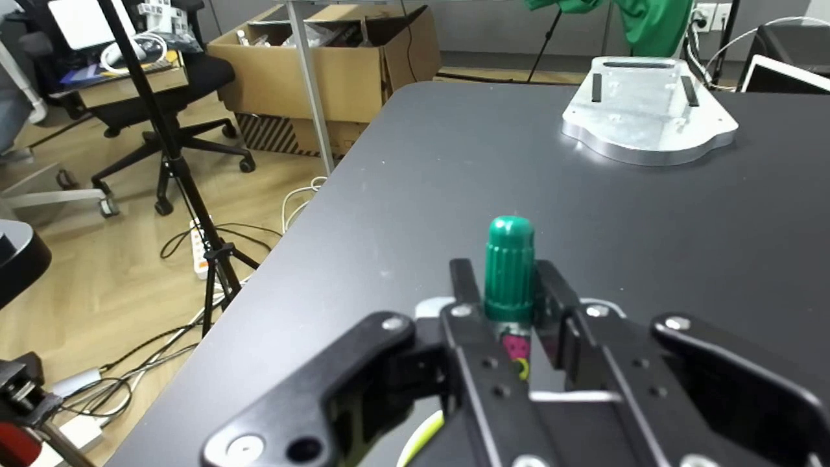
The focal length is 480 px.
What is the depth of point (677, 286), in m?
0.384
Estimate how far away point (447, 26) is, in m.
2.935
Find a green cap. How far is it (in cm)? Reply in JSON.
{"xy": [508, 268], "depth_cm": 15.5}
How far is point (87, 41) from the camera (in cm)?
156.0
